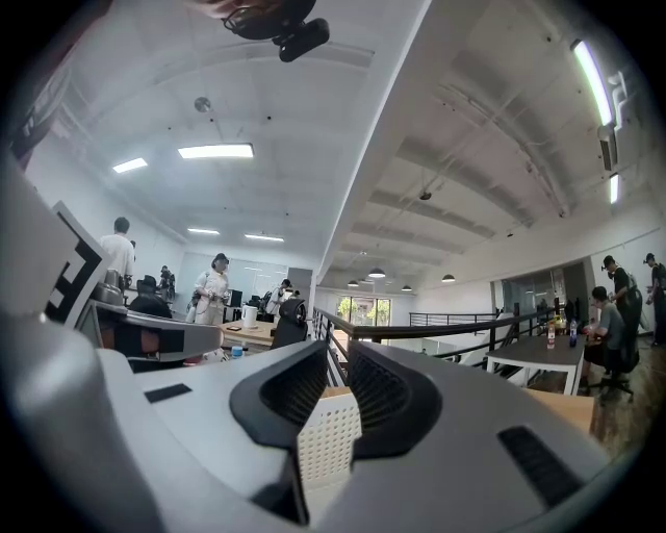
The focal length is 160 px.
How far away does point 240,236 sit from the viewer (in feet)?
17.92

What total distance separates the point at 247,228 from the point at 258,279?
2.05 metres

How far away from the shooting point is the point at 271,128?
6.568 feet

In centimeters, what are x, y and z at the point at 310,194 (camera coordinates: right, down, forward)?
(-65.2, -172.8, 365.6)

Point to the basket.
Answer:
(327, 442)

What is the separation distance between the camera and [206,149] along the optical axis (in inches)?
56.74

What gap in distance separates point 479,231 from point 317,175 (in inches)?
205.68

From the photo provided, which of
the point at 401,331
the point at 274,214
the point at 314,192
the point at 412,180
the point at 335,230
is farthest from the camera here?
the point at 274,214

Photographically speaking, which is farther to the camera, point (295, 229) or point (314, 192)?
point (295, 229)

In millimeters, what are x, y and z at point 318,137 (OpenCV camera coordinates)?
(-304, -2102, 2203)

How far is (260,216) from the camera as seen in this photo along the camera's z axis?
15.684ft

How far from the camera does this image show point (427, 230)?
477.0 centimetres

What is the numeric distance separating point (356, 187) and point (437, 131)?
197.3 centimetres

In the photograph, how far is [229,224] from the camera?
5.38 meters

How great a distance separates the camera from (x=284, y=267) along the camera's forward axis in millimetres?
5580

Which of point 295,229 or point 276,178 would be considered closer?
point 276,178

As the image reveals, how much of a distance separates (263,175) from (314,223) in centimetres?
224.3

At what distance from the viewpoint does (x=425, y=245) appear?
17.309 feet
